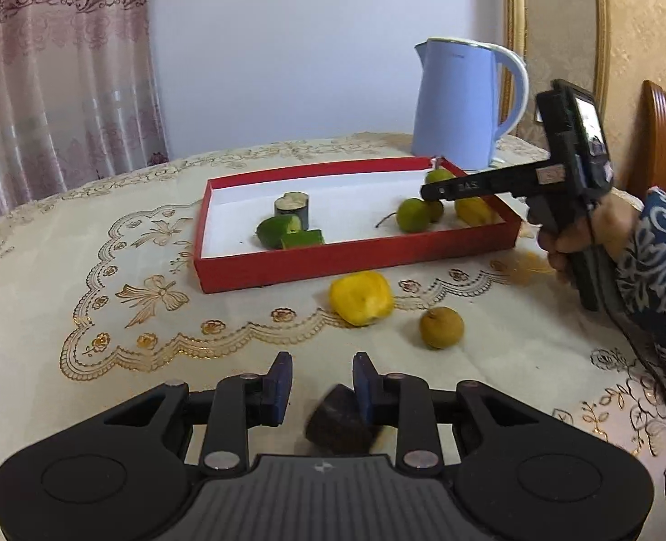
i need the depth for the dark stub located at <291, 206>
32.4 cm
Which one is deeper in the image, the red tray located at <352, 256> or the brown round fruit located at <440, 328>?
the red tray
Distance of the spot at <32, 227> from the lens?
38.3 cm
I want to know how far the cream embroidered cloth located at <98, 259> is from the camera.
31.2 cm
